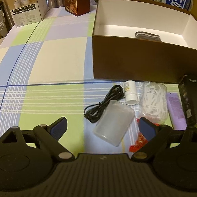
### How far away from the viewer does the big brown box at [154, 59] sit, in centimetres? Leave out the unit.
23.3

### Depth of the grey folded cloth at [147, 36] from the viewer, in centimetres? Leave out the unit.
36.2

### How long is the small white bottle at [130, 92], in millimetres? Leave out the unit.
53

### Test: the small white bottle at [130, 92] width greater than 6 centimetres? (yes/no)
No

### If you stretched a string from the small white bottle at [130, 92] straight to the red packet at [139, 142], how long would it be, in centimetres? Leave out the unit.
10.2

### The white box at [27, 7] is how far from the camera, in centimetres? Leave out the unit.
37.2

